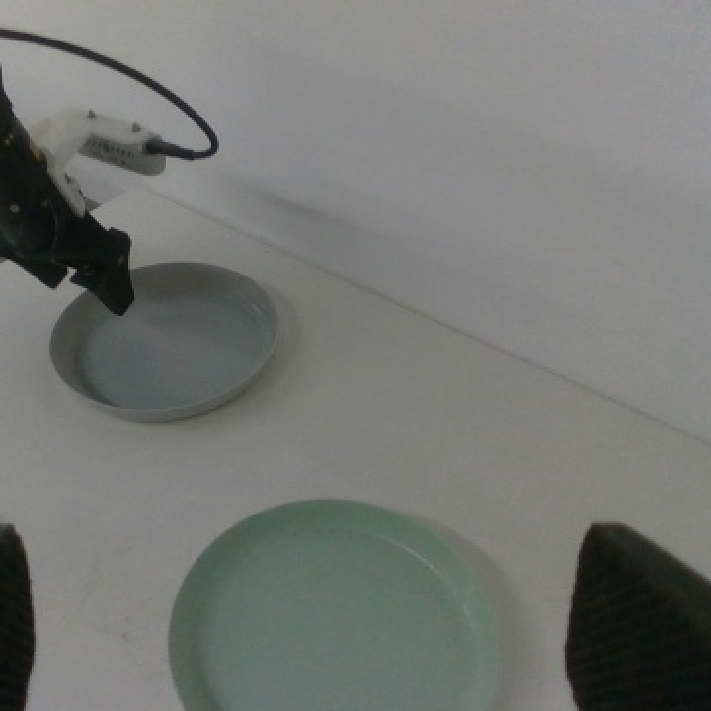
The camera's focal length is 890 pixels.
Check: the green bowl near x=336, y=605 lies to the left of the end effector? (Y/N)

N

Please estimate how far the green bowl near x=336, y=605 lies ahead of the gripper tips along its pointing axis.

I'd say 35.1cm.

